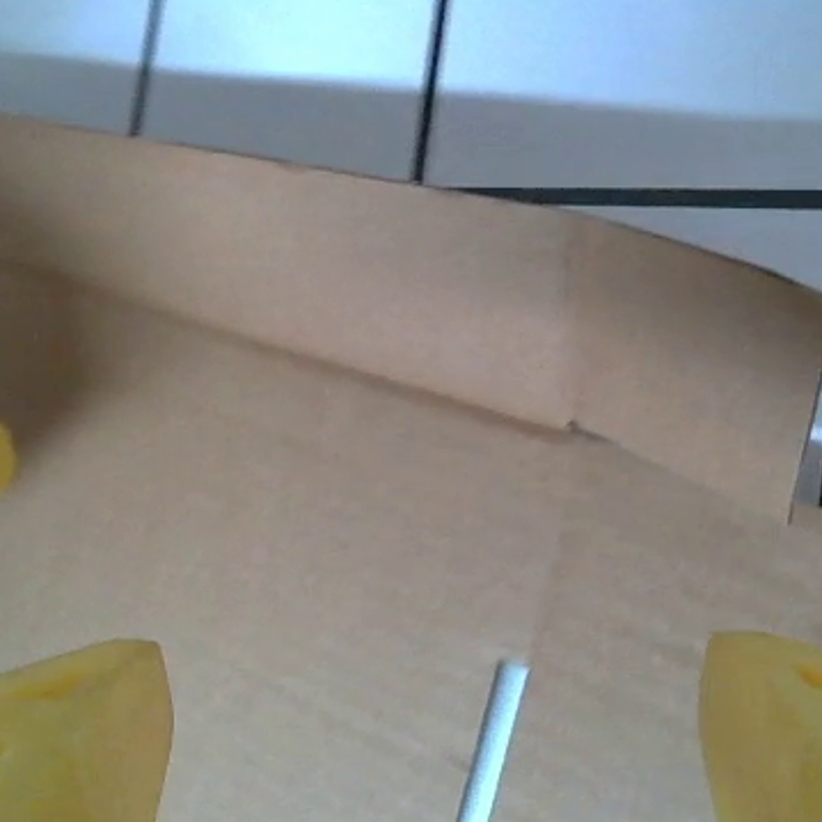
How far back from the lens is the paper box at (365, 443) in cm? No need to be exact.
22 cm
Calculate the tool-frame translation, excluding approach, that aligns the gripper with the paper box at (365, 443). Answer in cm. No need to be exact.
1 cm to the left, 5 cm down
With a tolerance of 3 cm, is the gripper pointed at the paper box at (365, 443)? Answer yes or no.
no
